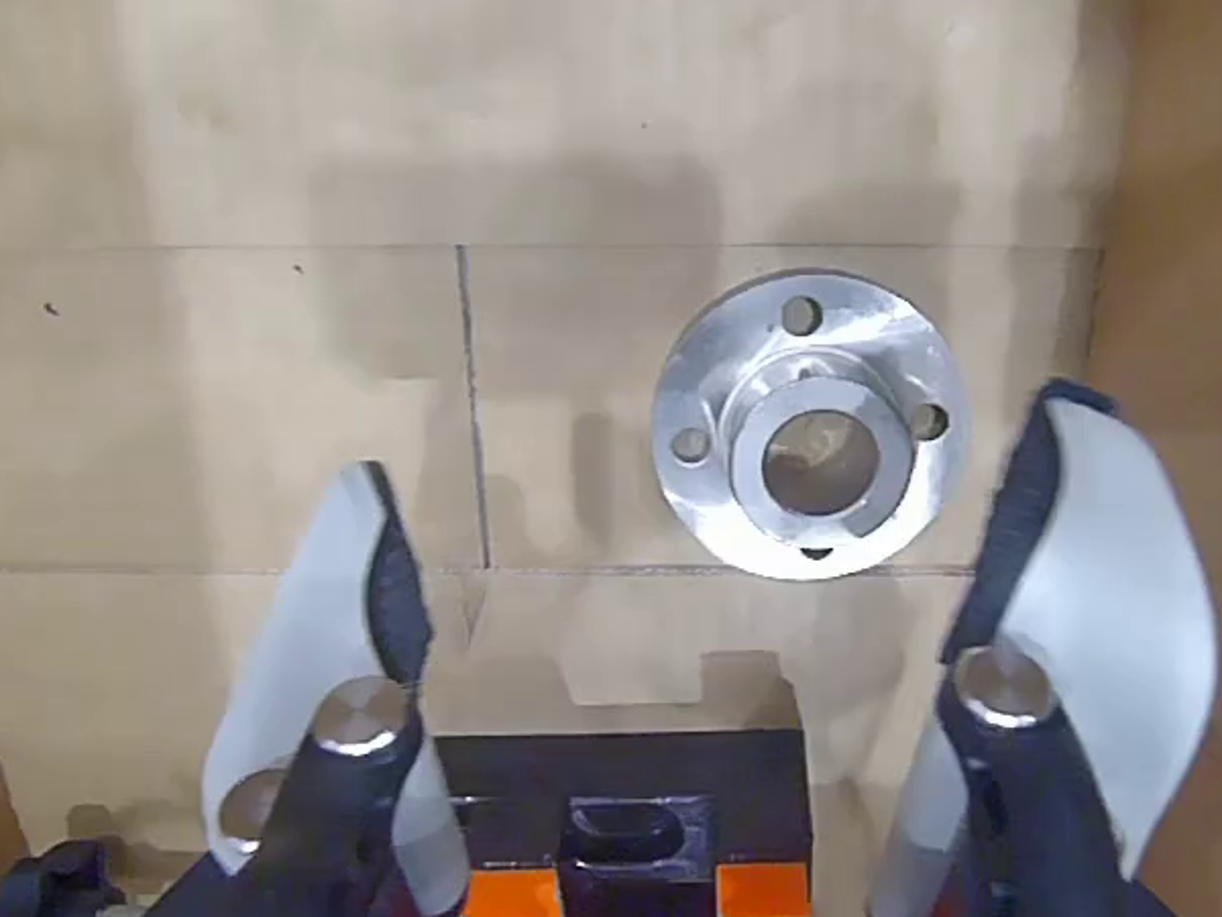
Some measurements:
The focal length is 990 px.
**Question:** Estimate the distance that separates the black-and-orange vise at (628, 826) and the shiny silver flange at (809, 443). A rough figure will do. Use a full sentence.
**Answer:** The actual distance between the black-and-orange vise and the shiny silver flange is close to 8 cm.

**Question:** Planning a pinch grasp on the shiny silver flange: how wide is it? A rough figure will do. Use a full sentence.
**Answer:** The physical width of the shiny silver flange comes out to 6 cm.

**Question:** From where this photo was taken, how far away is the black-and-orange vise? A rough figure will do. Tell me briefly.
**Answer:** The black-and-orange vise sits 19 cm from the camera.

